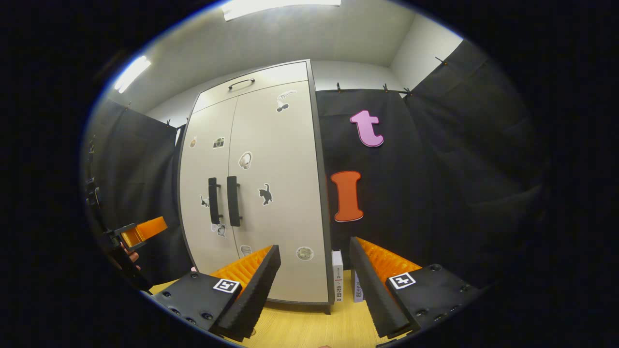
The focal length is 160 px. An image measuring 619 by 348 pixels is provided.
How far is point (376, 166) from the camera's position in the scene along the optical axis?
83.9 centimetres

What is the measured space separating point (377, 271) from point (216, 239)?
0.45 metres

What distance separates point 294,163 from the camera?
1.185ft

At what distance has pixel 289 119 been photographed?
382mm

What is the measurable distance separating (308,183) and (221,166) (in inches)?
9.94

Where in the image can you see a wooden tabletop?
(309, 328)

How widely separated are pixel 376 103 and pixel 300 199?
3.108 feet

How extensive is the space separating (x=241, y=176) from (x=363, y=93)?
1.01 metres

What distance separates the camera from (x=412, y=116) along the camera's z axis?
0.81m

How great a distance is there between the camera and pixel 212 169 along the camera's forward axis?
1.274 ft

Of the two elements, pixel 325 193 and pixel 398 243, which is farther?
pixel 398 243

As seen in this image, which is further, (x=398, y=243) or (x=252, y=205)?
(x=398, y=243)

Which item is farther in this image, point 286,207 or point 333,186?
point 333,186

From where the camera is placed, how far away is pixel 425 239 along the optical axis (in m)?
0.72

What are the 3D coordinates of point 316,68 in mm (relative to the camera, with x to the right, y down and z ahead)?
(79, -1419, 1356)

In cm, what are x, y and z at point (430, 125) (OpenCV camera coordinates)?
(71.8, -35.4, 66.5)

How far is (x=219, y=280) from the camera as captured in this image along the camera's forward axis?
0.06 meters

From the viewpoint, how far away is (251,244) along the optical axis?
0.34 meters
